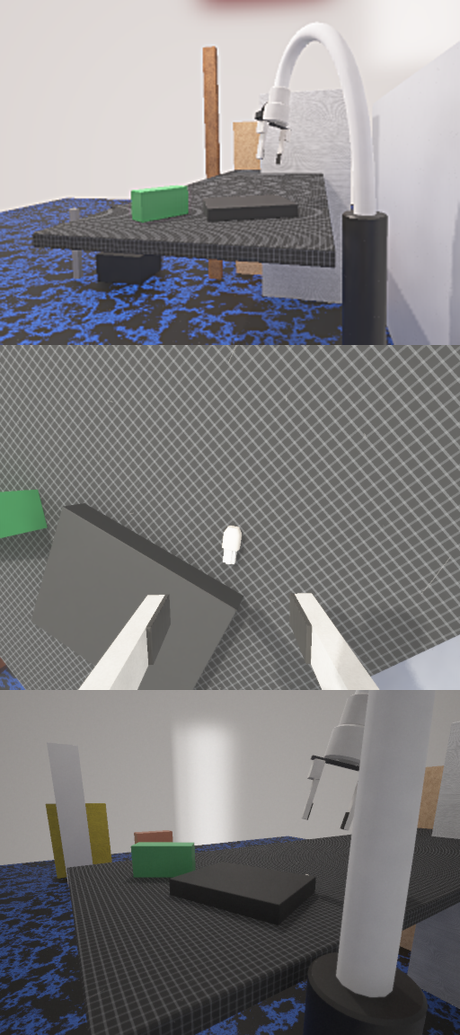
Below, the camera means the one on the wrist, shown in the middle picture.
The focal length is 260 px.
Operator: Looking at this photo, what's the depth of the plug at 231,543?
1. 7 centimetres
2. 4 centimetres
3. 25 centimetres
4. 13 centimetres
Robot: 3
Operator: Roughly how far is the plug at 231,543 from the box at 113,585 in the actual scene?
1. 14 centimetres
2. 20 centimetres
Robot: 1
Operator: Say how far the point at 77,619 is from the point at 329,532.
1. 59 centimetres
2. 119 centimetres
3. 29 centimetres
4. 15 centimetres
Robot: 3
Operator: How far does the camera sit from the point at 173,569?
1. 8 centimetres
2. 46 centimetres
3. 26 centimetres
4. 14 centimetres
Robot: 3
